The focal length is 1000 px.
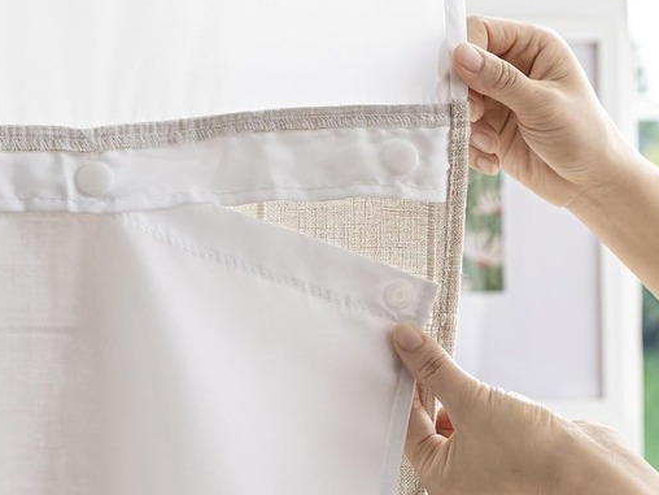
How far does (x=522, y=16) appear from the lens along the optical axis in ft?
7.03

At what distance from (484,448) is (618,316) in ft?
4.81

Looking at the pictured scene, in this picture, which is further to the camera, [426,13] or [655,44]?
[655,44]

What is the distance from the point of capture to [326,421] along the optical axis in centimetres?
75

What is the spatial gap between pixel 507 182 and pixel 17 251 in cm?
159

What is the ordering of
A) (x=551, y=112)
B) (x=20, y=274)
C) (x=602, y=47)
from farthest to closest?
(x=602, y=47), (x=551, y=112), (x=20, y=274)

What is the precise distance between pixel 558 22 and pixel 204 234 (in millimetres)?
1600

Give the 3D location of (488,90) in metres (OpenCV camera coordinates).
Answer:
(0.13, -0.13, 0.81)

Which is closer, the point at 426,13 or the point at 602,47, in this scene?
the point at 426,13

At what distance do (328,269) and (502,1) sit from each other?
153 cm

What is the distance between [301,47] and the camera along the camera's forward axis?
0.75 meters

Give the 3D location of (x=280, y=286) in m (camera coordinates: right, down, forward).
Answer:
(-0.04, 0.03, 0.74)

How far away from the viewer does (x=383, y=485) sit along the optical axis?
30.0 inches

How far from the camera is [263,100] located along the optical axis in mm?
749

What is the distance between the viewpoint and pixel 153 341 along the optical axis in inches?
27.6

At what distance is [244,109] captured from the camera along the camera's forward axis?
74 centimetres

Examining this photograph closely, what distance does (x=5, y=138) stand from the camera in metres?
0.69

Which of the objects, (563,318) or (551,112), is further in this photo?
(563,318)

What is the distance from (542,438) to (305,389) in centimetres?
20

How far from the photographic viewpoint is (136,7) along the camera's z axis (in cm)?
73

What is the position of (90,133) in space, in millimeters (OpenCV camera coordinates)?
(-172, -82, 711)

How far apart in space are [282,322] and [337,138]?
15 cm

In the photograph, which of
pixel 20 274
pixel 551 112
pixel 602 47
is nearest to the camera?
pixel 20 274
